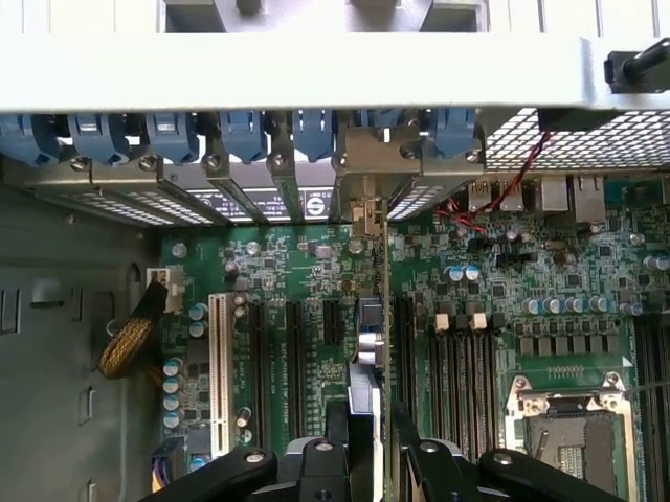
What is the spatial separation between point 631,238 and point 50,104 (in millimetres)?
288

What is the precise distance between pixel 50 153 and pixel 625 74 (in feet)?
0.491

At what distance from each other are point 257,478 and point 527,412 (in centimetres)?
19.7

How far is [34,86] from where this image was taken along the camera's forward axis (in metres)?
0.083

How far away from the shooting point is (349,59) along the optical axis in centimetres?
8.7

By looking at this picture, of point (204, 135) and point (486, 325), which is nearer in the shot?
point (204, 135)

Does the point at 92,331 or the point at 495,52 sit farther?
the point at 92,331

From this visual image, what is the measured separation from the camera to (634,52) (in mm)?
92

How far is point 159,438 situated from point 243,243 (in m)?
0.117

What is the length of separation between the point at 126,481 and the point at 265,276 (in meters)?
0.122

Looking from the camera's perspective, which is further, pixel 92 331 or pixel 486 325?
pixel 486 325

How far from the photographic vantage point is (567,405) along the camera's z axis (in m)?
0.236

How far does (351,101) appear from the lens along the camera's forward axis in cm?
8.7

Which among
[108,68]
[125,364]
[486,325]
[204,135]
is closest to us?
[108,68]

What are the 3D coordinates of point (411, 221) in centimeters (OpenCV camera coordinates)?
(4.6, -2.0, 24.2)

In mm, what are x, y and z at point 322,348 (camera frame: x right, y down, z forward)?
(-6, 53, 234)

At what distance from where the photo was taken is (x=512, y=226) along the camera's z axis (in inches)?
9.46

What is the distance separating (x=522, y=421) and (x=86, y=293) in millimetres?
235

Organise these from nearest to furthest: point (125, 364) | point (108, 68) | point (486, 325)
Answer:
point (108, 68) → point (125, 364) → point (486, 325)

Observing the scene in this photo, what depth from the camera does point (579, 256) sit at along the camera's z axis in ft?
0.800

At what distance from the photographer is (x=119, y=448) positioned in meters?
0.194

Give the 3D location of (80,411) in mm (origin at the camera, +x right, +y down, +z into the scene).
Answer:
(-102, 62, 163)

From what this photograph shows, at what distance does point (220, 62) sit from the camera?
0.282ft
